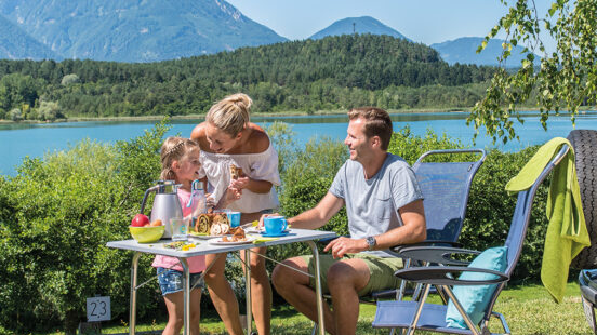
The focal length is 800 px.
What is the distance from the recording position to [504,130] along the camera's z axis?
995 cm

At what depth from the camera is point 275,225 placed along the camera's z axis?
427cm

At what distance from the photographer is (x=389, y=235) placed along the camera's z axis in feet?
14.1

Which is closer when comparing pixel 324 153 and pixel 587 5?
pixel 587 5

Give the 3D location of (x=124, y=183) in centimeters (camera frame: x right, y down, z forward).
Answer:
(-235, 21, 1100)

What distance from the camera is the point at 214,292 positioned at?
5.00m

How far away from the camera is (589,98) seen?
29.3 ft

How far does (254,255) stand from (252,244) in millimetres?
1106

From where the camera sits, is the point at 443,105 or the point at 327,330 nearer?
the point at 327,330

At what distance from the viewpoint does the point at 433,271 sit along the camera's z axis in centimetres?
348

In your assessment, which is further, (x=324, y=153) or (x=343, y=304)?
(x=324, y=153)

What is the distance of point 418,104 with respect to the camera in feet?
216

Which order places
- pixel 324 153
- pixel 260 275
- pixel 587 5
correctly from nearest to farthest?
pixel 260 275
pixel 587 5
pixel 324 153

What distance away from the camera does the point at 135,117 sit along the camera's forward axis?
79.6 m

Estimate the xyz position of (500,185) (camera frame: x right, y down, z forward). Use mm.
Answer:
(2470, 219, 9668)

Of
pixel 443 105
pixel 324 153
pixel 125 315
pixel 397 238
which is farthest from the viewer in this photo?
pixel 443 105

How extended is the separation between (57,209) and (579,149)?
613 cm

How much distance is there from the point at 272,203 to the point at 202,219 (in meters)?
0.93

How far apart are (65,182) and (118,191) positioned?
0.63 m

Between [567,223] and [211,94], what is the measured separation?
7539 cm

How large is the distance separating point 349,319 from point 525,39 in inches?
231

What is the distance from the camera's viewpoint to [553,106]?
9.53 metres

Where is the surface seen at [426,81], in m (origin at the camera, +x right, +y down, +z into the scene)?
(12.21, -8.18, 75.52)
